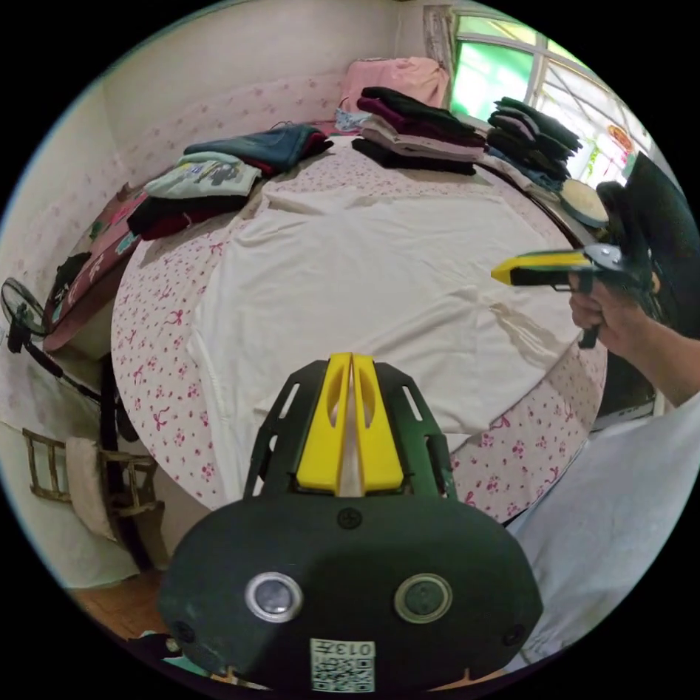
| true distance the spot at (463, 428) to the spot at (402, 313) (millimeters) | 134 |
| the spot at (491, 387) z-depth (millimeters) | 185 |
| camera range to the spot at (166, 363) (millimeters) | 196 |
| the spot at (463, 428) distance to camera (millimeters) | 165 |
